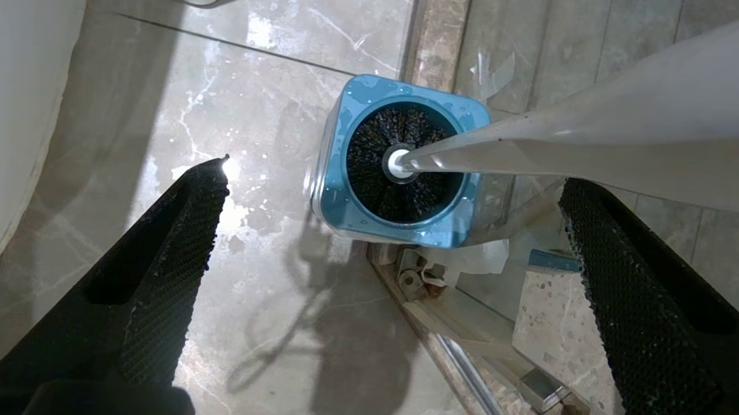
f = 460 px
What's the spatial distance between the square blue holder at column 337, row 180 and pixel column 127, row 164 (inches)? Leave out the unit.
9.8
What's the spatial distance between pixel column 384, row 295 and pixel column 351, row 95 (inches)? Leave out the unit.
10.0
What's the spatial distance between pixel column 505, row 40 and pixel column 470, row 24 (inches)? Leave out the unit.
1.6
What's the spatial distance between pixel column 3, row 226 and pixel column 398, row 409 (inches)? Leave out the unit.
16.7
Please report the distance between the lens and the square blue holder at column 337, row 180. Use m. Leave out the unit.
0.293
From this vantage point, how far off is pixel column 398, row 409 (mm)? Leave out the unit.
493
